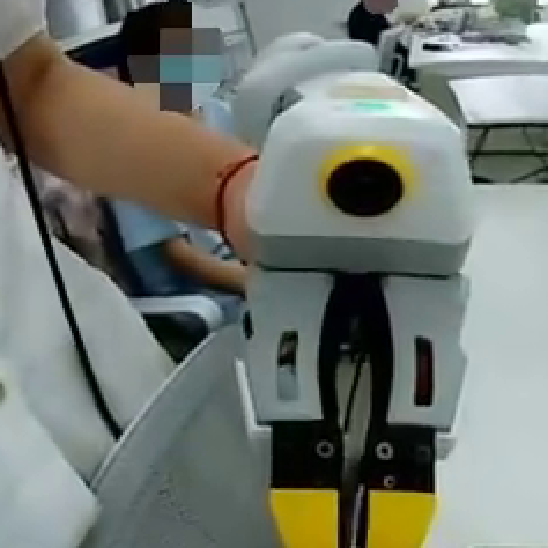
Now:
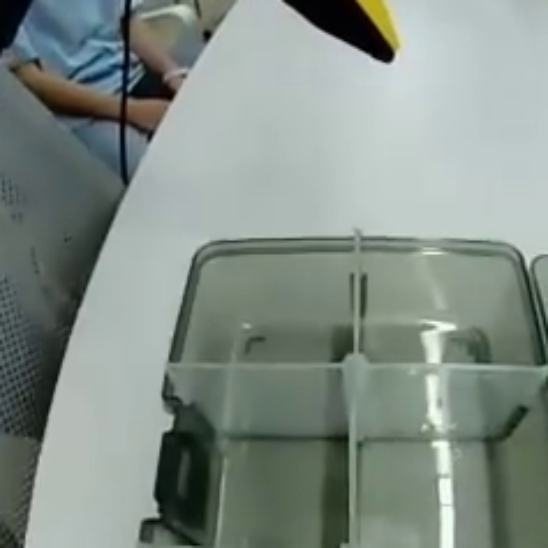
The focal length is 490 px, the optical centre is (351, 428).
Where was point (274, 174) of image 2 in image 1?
[473, 456]
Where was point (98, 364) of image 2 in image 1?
out of view
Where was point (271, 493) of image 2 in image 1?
out of view
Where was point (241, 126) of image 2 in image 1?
hidden
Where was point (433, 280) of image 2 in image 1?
out of view
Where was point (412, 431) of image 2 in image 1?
out of view
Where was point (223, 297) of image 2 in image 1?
out of view
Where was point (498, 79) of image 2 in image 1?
out of view
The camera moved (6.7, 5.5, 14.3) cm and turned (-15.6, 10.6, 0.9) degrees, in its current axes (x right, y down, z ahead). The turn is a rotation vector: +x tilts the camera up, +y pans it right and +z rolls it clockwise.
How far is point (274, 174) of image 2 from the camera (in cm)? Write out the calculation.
Same point in image 1: (473, 456)
Lens distortion: too large to triangulate
Estimated depth ≈ 23.9 cm
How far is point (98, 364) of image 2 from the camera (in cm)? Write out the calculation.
Same point in image 1: out of view, so can't triangulate
Estimated depth ≈ 19.5 cm
